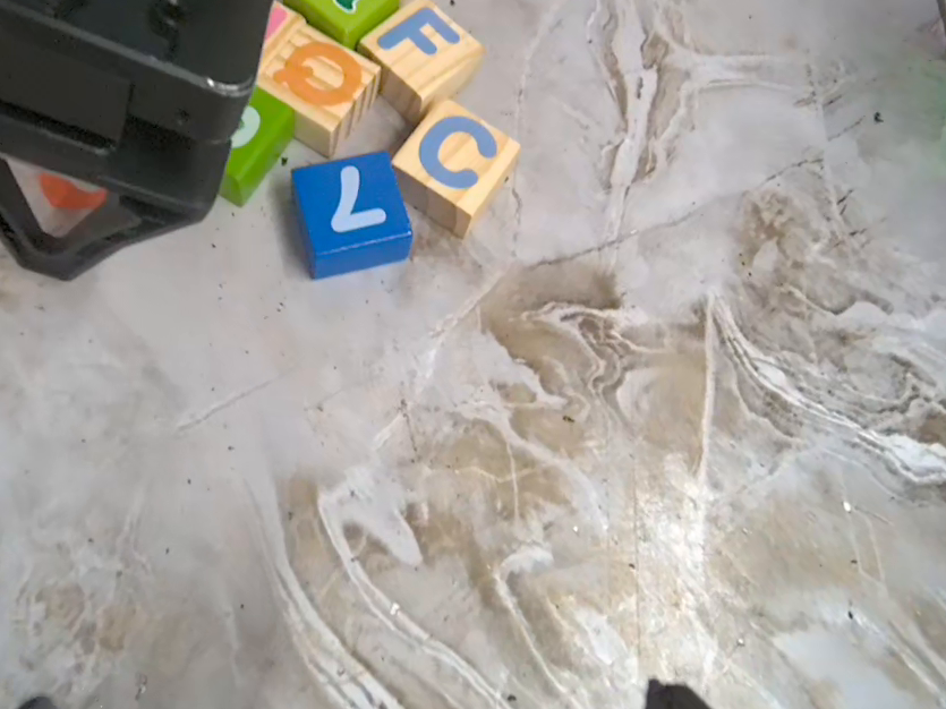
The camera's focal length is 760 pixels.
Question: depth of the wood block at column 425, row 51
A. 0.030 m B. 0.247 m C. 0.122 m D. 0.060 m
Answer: B. 0.247 m

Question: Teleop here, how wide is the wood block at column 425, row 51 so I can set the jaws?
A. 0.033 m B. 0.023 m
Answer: A. 0.033 m

